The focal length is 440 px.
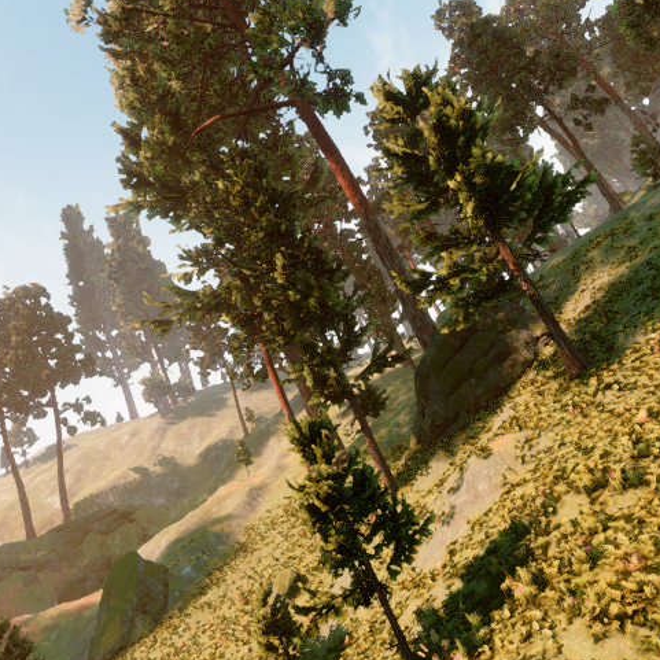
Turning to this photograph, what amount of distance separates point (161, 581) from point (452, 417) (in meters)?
22.7

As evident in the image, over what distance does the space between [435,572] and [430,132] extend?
1646cm

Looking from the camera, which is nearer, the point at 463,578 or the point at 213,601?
the point at 463,578

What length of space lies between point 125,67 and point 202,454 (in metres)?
56.4

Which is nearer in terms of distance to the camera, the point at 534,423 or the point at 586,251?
the point at 534,423

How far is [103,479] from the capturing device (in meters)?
72.4

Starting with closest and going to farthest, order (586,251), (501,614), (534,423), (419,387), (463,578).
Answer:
(501,614)
(463,578)
(534,423)
(419,387)
(586,251)

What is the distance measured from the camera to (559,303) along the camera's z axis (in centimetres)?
2824

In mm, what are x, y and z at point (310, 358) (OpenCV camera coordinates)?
(-1118, 1536, 25377)

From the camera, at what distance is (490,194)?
56.8 ft

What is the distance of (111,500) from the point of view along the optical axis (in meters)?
67.2

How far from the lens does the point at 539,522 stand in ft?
38.0

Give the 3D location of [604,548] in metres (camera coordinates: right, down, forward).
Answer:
(5.39, 4.23, 9.17)

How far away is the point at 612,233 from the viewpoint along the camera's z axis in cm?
2959

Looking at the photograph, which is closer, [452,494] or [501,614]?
[501,614]

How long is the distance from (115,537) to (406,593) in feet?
164

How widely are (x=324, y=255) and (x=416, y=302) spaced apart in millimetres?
7119

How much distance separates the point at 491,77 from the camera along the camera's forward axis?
41.6m

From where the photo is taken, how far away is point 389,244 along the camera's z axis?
31.0 meters

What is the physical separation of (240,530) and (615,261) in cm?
3234

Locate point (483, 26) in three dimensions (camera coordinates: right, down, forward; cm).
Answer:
(1545, -3057, 4178)

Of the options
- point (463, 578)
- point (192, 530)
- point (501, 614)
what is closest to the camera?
point (501, 614)

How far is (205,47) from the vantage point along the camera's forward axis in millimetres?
34369
